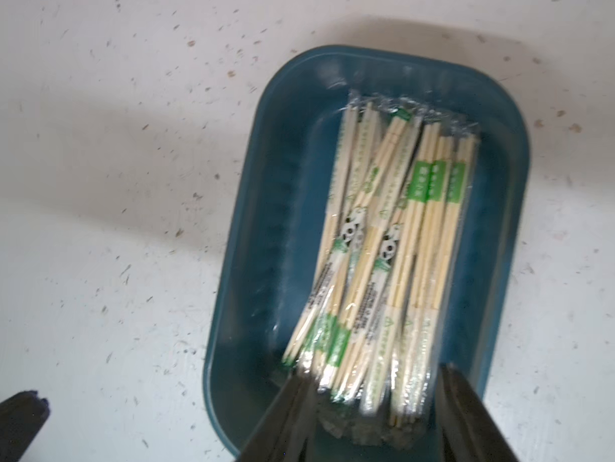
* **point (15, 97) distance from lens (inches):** 13.8
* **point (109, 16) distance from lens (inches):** 12.7
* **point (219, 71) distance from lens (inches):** 11.5
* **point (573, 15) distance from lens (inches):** 8.2
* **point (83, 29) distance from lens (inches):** 13.0
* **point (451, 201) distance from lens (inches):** 9.1
